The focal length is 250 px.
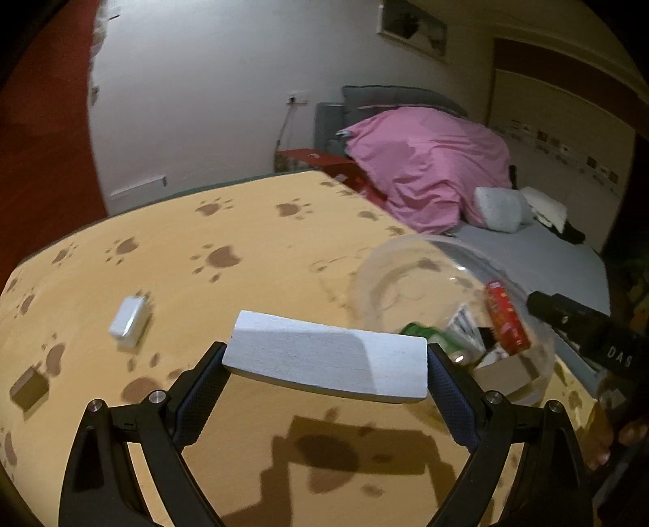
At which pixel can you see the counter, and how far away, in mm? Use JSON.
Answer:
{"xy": [251, 243], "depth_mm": 301}

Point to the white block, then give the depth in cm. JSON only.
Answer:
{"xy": [326, 358], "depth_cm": 10.0}

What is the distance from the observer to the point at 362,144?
4.536ft

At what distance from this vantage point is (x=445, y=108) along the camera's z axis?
5.917 feet

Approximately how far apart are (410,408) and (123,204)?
1769mm

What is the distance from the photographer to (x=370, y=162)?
1340 millimetres

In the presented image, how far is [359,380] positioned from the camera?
94 millimetres

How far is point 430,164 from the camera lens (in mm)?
1030

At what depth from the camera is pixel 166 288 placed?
0.228 metres

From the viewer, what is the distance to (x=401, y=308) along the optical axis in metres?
0.241

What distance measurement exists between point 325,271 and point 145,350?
200 millimetres

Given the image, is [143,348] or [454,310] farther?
[454,310]

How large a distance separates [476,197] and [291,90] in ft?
4.407

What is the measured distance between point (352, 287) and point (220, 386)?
0.184 meters

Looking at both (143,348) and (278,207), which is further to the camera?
(278,207)

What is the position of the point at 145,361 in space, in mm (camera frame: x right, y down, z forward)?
(-153, 73, 164)

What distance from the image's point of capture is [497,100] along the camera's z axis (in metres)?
2.304

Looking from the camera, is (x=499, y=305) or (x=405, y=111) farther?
(x=405, y=111)

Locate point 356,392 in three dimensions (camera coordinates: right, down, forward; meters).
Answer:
(0.012, 0.046, 0.091)
